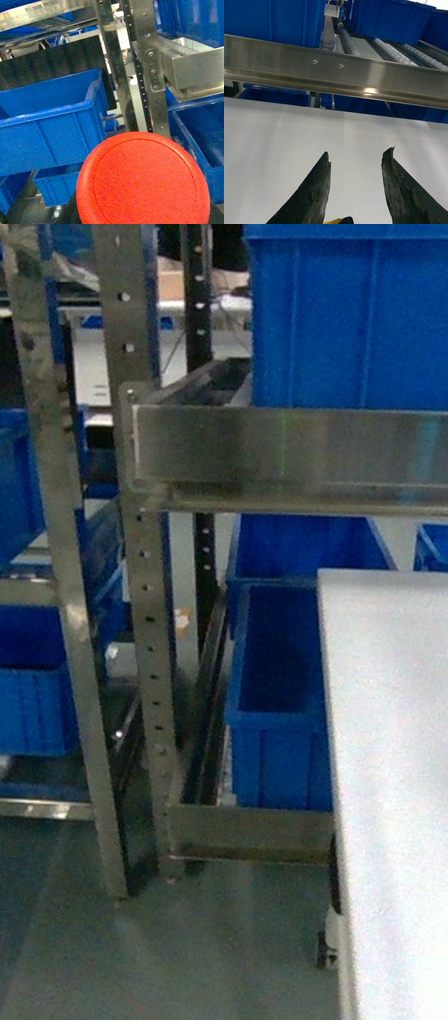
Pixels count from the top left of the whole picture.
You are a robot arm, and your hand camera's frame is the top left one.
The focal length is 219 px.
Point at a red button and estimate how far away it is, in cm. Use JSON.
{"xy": [143, 187], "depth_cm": 6.5}
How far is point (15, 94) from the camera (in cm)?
82.0
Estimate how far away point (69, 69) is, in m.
0.786
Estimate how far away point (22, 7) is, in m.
0.480
